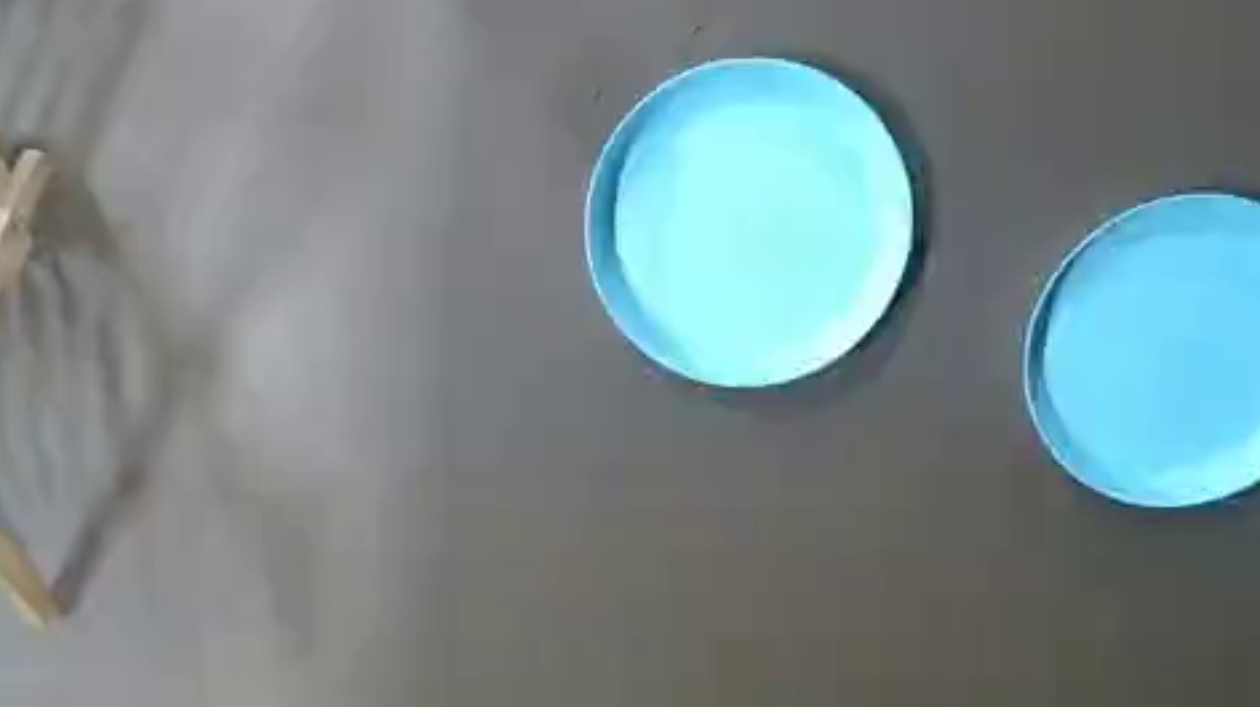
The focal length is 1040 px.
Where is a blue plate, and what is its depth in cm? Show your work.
Location: (751, 198)
Opposite edges: (748, 60), (748, 385)
Apparent span = 385 - 60 = 325 px
Real span ≈ 18.6 cm
Depth = focal length × real span / apparent span = 1040 × 18.6 / 325 = 59.5 cm
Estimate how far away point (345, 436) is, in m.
0.636
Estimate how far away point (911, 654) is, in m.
0.658
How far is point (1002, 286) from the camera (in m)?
0.608
